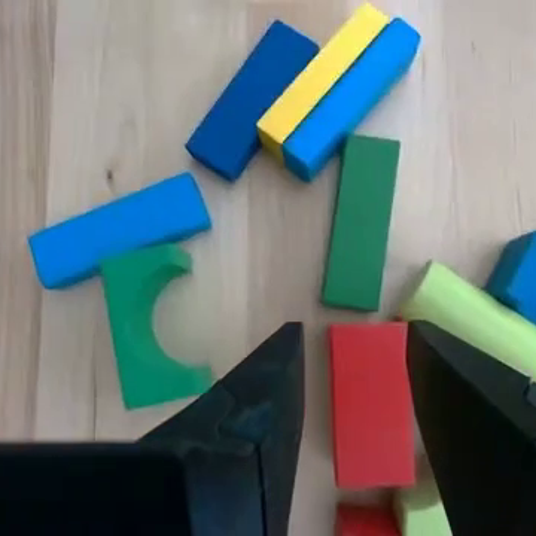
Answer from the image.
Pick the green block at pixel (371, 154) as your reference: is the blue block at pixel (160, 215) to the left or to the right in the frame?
left
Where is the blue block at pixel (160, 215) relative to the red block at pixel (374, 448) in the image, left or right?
left
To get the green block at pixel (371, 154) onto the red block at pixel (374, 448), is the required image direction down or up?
down
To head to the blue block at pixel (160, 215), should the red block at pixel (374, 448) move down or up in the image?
up
